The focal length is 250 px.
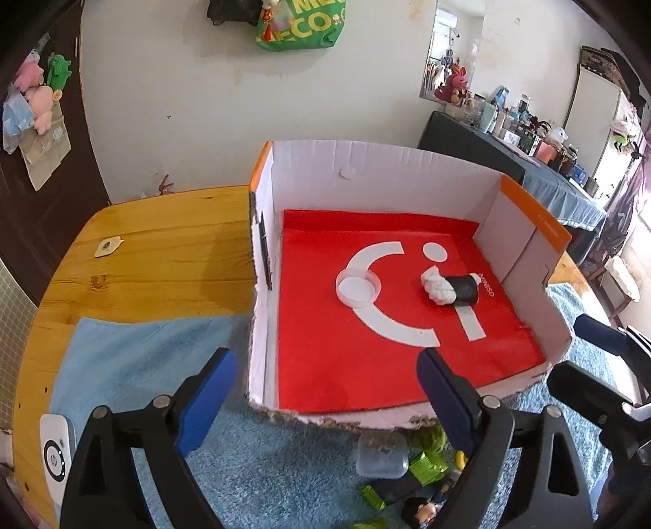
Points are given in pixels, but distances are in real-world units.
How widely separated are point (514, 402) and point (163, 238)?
43.9cm

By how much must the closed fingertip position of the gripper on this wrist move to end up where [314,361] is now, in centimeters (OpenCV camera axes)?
(-0.9, 2.5, 5.2)

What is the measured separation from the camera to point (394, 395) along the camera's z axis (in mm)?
165

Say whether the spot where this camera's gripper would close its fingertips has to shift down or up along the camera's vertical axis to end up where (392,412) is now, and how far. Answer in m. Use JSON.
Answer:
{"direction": "down", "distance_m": 0.052}

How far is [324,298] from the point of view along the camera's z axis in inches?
8.85

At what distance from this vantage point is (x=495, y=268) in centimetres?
26.6

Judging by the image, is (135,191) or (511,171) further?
(135,191)

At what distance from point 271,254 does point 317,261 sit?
52 millimetres

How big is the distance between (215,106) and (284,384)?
121.5cm

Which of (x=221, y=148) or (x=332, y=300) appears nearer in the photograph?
(x=332, y=300)

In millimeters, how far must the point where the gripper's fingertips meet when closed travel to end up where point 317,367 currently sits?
57

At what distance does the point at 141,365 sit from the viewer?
16.3 cm

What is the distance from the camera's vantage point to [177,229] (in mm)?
290

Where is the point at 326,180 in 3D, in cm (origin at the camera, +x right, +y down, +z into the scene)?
(0.1, -10.5, 24.4)

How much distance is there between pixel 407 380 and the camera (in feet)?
0.571

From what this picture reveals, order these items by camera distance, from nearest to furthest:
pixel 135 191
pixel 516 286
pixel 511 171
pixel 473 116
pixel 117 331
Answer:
pixel 117 331, pixel 516 286, pixel 511 171, pixel 473 116, pixel 135 191

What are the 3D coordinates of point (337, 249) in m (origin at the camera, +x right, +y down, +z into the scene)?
(0.012, -0.035, 0.269)

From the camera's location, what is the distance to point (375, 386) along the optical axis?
0.170m

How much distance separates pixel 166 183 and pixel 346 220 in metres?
1.295

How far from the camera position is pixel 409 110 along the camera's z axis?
1.003 meters

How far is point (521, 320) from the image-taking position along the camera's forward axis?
21.8 cm

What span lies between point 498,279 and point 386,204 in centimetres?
17.0

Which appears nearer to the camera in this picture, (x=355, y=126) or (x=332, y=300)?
(x=332, y=300)

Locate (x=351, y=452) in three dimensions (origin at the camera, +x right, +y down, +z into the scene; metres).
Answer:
(0.017, 0.118, 0.144)

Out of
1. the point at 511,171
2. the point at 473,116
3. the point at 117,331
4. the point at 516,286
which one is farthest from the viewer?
the point at 473,116

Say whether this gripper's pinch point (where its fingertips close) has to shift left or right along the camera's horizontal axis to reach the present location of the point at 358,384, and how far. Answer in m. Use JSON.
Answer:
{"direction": "right", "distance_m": 0.024}

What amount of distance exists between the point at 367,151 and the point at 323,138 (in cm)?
103.4
